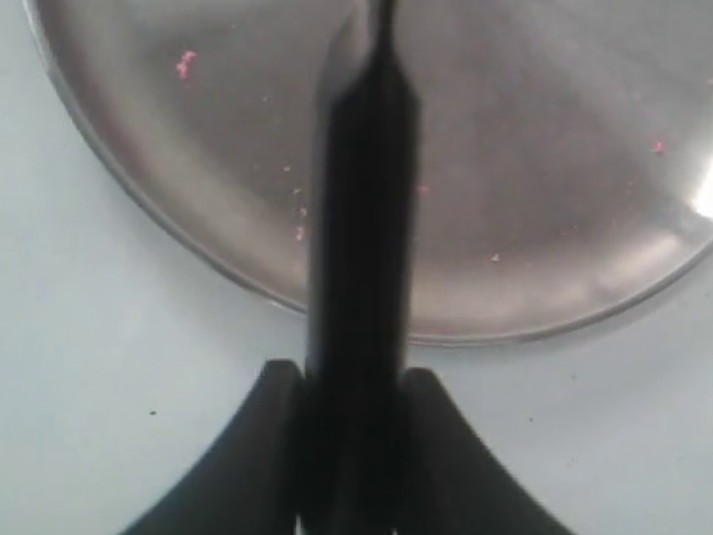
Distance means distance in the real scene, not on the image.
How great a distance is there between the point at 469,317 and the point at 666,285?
72mm

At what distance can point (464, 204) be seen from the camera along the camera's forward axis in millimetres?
247

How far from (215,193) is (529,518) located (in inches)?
6.96

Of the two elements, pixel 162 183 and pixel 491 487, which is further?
pixel 162 183

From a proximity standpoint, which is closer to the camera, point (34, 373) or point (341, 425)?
point (341, 425)

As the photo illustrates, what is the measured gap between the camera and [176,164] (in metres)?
0.23

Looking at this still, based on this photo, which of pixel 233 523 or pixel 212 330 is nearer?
pixel 233 523

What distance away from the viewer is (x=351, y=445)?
0.351 ft

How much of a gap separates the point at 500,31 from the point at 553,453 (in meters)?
0.15

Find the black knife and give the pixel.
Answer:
(361, 193)

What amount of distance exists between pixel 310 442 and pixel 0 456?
165 mm

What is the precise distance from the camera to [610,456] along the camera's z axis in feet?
0.85

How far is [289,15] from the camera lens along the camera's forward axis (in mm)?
245

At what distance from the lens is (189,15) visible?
0.788ft

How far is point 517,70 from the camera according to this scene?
0.25 metres

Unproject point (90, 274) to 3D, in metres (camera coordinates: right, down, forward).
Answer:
(-0.086, 0.002, 0.237)

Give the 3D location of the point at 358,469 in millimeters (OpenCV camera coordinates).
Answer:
(0, 30, 107)

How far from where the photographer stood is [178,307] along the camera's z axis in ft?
0.79
